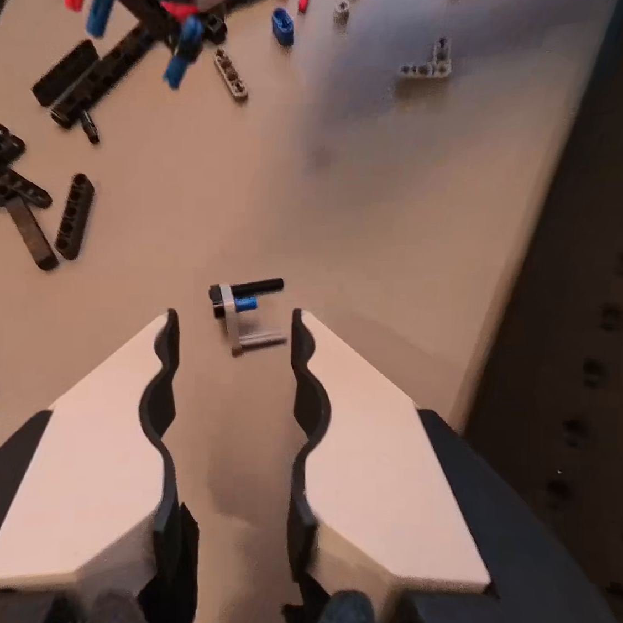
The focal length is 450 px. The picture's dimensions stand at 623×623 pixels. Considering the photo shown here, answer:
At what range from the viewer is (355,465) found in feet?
0.261

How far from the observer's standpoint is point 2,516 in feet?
0.196

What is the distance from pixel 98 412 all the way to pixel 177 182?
0.147m

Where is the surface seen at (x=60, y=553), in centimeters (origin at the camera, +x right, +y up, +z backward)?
(-3.7, -3.5, -5.6)

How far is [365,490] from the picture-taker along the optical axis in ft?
0.246

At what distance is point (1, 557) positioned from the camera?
0.054m

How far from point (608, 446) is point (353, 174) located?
5.56 inches

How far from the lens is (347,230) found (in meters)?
0.203

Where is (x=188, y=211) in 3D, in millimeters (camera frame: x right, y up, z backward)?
(-58, 44, -201)

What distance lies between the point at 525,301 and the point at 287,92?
14.3 centimetres

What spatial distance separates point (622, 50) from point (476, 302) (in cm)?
12.1

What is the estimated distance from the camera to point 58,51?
0.227m

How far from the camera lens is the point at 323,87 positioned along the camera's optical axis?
22.8 cm

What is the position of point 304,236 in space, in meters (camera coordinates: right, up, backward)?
(-0.006, 0.031, -0.201)

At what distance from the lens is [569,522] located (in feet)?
0.487

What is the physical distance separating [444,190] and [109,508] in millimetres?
190

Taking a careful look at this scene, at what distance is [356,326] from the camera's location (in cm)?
18.8
